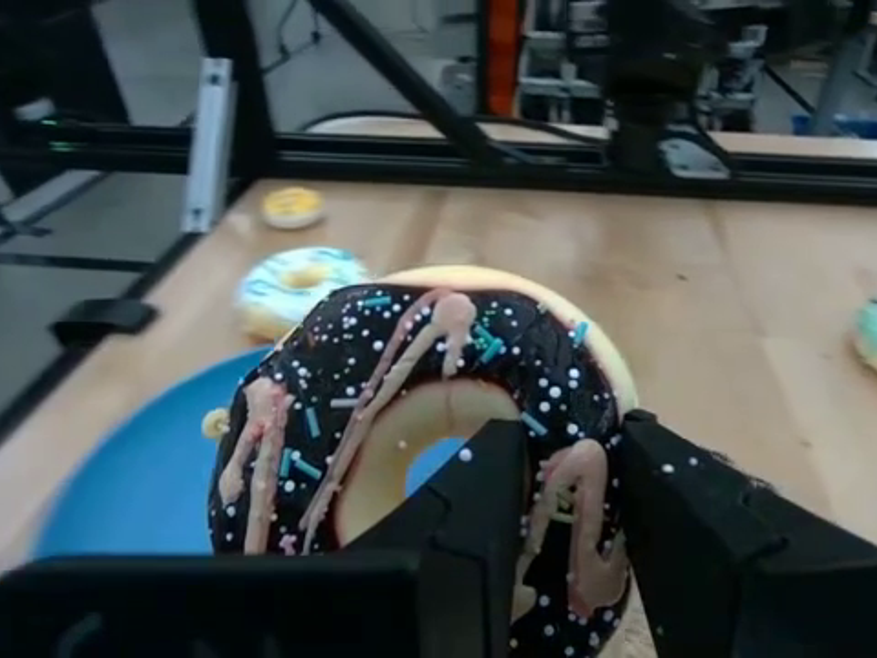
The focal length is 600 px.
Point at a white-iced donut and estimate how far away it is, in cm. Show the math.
Pixel: (291, 282)
Edges: (241, 319), (345, 251)
Apparent span = √((345 − 241)² + (319 − 251)²) = 124 px
Real span ≈ 8.0 cm
Distance = focal length × real span ÷ apparent span = 600 × 8.0 ÷ 124 = 38.7 cm
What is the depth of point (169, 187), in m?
2.568
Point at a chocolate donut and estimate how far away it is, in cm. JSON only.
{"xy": [437, 350], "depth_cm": 9.9}
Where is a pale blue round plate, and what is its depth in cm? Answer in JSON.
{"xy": [132, 501], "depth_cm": 25.1}
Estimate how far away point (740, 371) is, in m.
0.359
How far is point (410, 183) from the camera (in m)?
0.564
